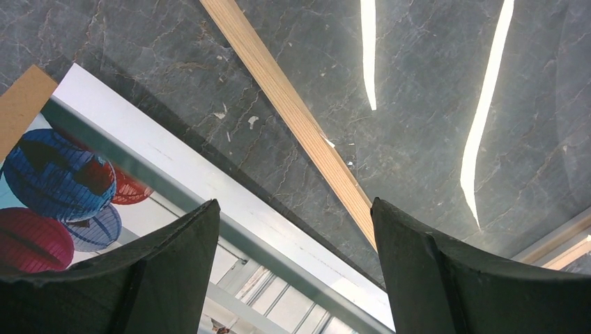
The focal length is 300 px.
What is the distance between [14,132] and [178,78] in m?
0.109

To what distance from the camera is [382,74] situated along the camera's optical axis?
0.780 ft

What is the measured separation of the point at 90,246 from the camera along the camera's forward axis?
226 millimetres

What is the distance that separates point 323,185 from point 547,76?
211 millimetres

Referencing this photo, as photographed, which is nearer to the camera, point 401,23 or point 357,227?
point 401,23

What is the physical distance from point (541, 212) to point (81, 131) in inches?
15.45

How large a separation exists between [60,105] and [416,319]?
0.238m

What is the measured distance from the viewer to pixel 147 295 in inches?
3.01

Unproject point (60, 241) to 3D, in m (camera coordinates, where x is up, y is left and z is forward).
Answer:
(-0.054, 0.178, 0.221)

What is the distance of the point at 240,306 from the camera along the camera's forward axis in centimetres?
26.1

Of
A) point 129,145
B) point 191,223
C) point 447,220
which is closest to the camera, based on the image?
point 191,223

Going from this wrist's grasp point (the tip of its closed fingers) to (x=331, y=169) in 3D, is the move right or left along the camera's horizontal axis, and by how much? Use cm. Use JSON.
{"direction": "right", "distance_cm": 2.7}

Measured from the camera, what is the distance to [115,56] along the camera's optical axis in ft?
0.705

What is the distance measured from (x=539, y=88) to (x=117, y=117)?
0.334 meters

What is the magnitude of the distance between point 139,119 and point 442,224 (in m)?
0.265

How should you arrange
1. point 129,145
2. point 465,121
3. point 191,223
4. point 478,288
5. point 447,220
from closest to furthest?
point 478,288 < point 191,223 < point 129,145 < point 465,121 < point 447,220

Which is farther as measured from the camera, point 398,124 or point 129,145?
point 398,124

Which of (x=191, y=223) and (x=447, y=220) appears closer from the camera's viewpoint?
(x=191, y=223)

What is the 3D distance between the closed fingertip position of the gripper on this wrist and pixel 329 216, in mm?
118

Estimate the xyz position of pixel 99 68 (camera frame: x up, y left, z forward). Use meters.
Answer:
(0.072, 0.145, 0.216)

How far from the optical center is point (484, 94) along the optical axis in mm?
250

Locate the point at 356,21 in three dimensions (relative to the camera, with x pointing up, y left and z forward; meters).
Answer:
(0.111, -0.042, 0.226)

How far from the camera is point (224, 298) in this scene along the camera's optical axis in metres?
0.257

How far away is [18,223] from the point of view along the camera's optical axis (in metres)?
0.213

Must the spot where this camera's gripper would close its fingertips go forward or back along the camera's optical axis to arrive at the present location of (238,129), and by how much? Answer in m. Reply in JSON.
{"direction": "forward", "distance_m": 0.087}

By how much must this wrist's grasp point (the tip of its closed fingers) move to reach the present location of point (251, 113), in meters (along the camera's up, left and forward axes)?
(0.061, 0.036, 0.085)

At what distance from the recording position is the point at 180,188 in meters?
0.225
